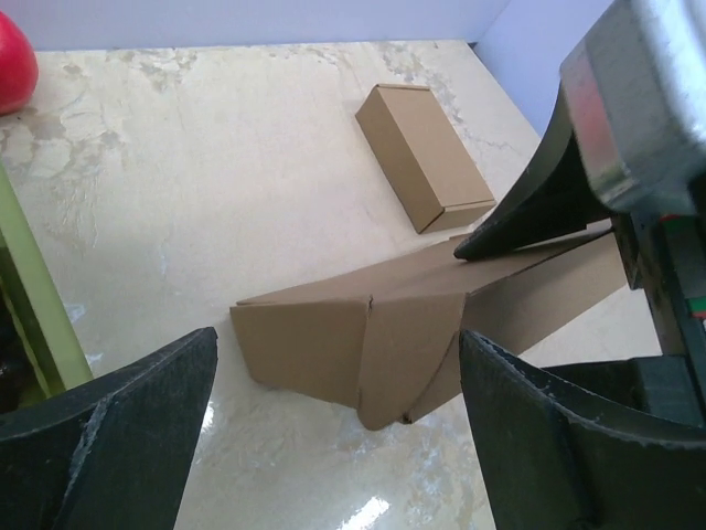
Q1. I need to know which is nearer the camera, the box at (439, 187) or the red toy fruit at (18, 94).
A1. The red toy fruit.

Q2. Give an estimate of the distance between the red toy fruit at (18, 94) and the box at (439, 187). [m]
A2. About 0.38 m.

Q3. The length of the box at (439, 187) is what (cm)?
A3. About 19 cm.

